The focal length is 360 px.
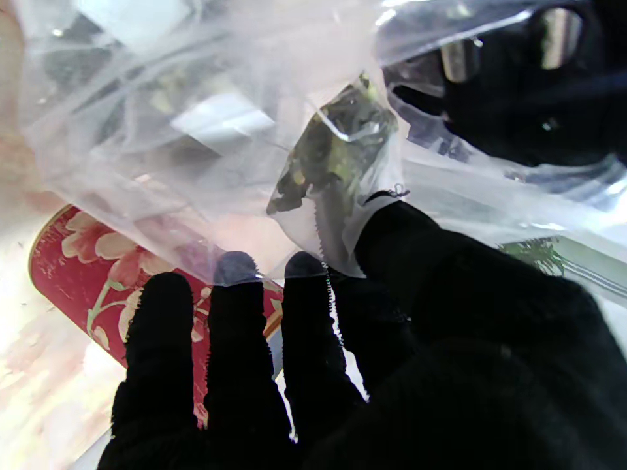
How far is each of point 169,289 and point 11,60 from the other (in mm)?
167

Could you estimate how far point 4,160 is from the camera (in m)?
0.205

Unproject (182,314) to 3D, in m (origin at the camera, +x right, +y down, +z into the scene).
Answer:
(-0.046, 0.028, 0.126)

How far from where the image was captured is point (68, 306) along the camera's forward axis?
0.236 meters

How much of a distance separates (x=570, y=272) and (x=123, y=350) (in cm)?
79.2

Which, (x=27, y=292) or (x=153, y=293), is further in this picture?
(x=27, y=292)

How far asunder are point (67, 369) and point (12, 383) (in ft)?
0.154

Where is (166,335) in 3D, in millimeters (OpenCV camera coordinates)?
(-48, 33, 118)

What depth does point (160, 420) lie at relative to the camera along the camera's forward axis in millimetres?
99

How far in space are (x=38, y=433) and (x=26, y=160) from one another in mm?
269

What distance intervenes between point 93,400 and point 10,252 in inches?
8.63

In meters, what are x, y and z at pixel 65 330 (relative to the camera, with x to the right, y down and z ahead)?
(-0.211, 0.081, 0.303)

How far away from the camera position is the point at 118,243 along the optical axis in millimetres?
234

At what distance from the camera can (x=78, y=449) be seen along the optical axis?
391 mm

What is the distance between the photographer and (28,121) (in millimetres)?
203

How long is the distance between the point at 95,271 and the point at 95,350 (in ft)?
0.540

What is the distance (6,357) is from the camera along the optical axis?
0.872ft

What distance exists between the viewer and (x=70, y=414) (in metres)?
0.356

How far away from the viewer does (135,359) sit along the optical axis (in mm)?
112
